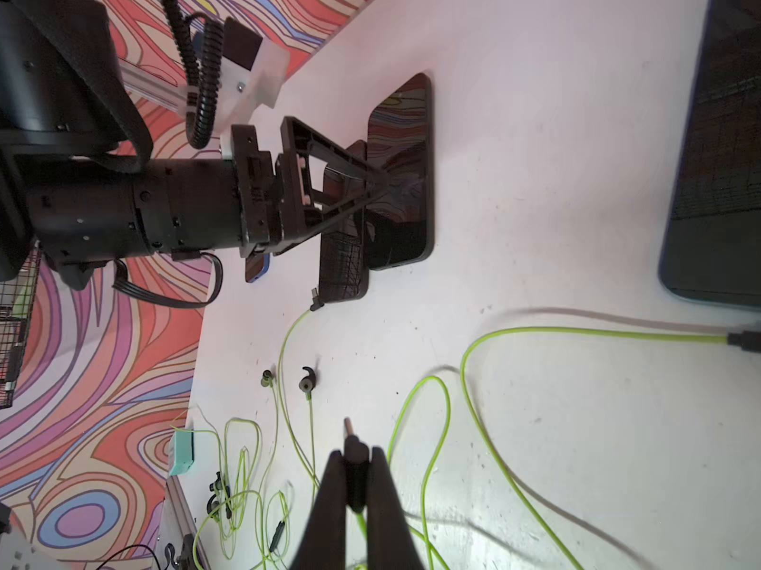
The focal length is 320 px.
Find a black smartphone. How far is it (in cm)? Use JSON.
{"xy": [399, 131], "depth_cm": 28.3}
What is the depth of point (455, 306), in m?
0.221
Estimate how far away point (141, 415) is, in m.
0.665
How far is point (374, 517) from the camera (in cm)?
6.8
